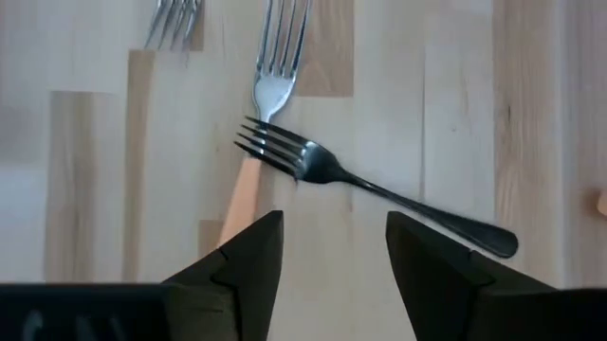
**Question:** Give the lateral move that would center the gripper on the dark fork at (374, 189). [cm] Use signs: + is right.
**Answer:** 2.8

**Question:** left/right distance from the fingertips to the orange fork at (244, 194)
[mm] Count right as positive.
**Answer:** -47

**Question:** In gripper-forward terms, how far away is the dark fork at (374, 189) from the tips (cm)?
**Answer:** 6.9

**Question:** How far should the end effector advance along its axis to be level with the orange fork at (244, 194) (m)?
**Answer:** 0.066

